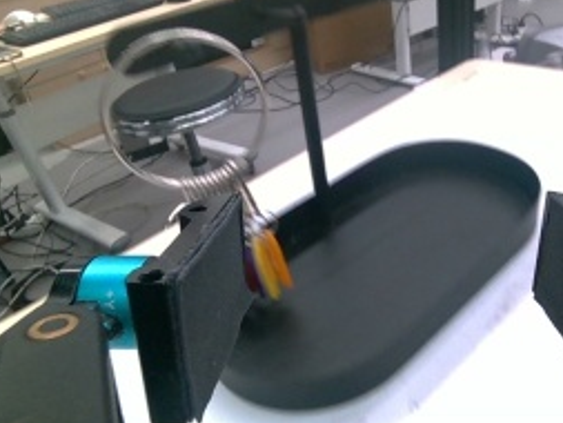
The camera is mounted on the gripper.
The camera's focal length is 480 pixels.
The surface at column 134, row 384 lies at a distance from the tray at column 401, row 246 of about 21.1 centimetres.
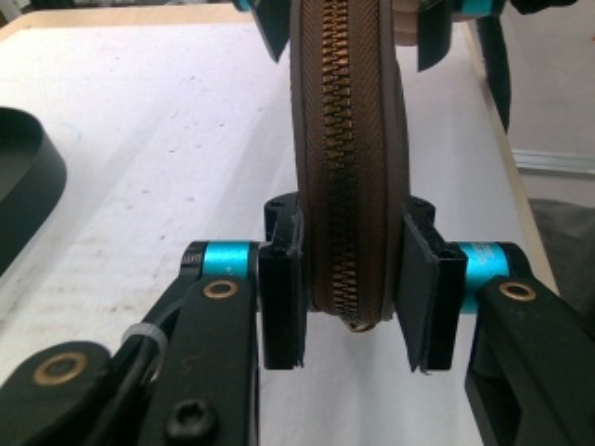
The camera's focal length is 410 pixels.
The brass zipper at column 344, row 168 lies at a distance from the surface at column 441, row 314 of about 3.6 centimetres.
